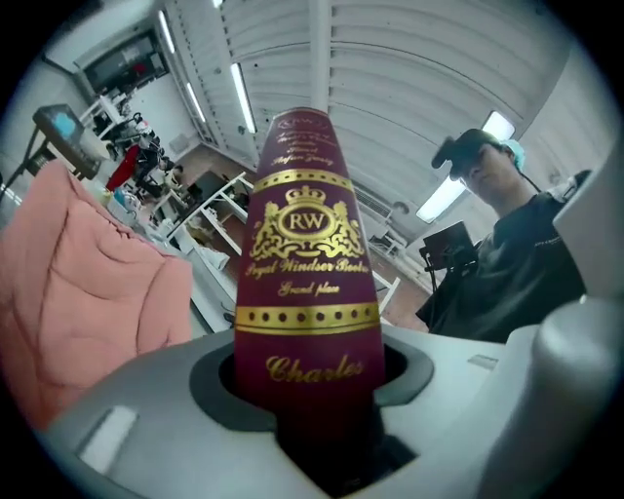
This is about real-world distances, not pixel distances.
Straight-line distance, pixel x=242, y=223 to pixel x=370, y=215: 2.3 meters.
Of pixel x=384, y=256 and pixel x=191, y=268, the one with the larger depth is pixel x=384, y=256.
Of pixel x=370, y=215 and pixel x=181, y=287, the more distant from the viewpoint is pixel x=370, y=215.
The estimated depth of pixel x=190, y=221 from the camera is 1.9 meters.
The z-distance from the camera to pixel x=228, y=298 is 2.1 meters.
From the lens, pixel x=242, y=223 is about 2.7 meters away.
